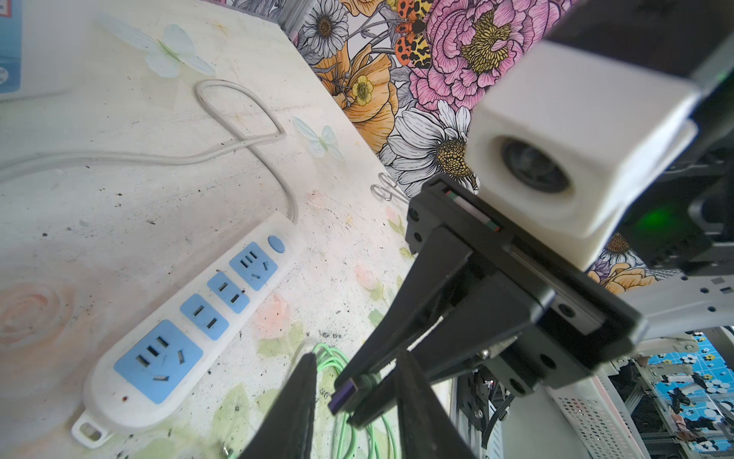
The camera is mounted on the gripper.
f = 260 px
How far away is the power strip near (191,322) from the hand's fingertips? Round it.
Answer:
Around 15 cm
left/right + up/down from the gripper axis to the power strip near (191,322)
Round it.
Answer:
12 cm left; 5 cm down
